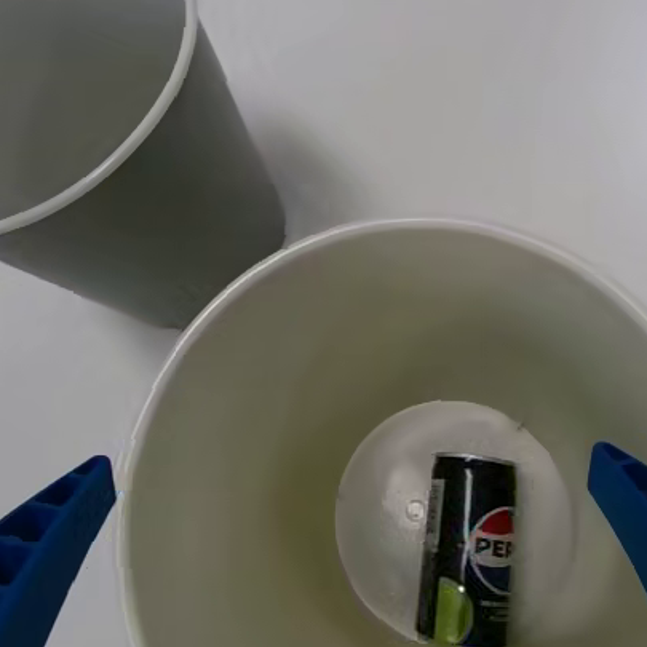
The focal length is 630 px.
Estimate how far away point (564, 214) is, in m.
0.472
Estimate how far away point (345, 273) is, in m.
0.269
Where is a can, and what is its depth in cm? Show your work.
Position in the image: (470, 515)
Opposite edges: (460, 646), (477, 455)
Size in the image = √((477 - 460)² + (646 - 455)²) = 192 px
Physical size ≈ 10.5 cm
Depth = focal length · physical size / size in the image = 630 · 10.5 / 192 = 34.5 cm
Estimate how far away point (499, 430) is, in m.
0.421
